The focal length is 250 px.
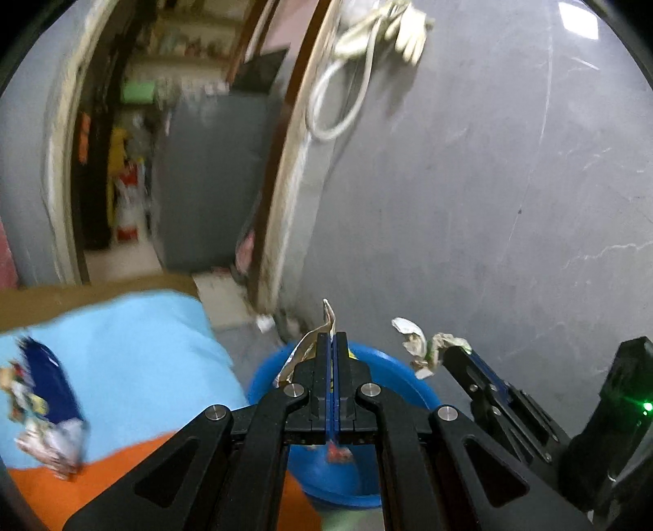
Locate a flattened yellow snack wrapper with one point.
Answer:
(303, 351)

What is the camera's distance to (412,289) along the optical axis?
0.622m

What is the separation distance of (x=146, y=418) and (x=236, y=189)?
1.061m

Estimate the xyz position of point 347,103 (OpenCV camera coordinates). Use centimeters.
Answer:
(6.2, -55.5, 66.8)

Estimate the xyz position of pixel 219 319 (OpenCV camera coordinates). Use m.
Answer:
(-0.439, 0.179, 0.939)

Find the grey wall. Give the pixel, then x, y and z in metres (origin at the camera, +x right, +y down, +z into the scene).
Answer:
[489, 204], at (0.346, -0.151, 0.440)

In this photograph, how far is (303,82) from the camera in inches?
24.15

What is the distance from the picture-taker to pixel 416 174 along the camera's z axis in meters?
0.562

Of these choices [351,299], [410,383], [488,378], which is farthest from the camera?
[351,299]

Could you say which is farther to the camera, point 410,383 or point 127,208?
point 127,208

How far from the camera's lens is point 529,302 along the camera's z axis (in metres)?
0.397

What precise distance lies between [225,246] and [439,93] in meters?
1.076

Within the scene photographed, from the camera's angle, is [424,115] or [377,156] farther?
[377,156]

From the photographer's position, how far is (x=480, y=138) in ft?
1.373

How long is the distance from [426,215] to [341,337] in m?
0.530

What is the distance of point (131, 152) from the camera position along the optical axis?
3.304ft

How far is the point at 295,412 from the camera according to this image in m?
0.072

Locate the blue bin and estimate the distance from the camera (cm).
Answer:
(392,374), 37.6 cm

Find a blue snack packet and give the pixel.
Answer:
(44, 404)

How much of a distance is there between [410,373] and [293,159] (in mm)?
678

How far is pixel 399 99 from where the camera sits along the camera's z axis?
54.5 cm
